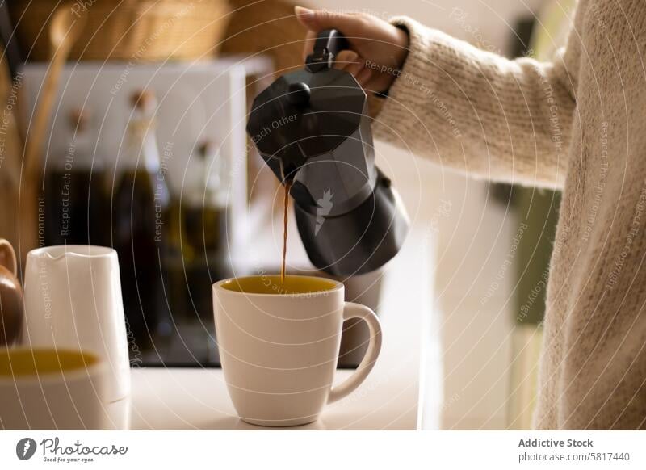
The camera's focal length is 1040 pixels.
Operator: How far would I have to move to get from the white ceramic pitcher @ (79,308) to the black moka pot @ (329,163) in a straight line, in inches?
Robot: 8.9 inches
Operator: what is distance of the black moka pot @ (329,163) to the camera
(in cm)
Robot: 83.4 centimeters
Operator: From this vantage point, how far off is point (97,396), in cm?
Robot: 74.5 centimeters
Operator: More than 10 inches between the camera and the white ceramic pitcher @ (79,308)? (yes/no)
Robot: yes
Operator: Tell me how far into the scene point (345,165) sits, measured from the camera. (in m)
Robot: 0.850 meters
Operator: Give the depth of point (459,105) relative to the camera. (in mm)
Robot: 1009 millimeters
